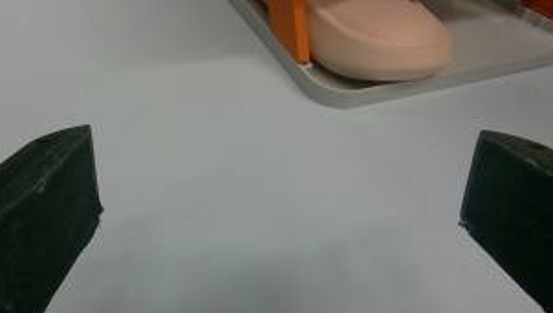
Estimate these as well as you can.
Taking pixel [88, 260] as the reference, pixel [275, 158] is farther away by 5.0 cm.
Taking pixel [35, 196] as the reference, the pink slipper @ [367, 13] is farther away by 16.0 cm.
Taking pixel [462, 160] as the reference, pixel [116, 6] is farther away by 5.5 cm.
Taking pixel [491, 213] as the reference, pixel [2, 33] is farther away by 13.5 cm.
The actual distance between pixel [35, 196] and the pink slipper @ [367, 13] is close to 20.6 cm.
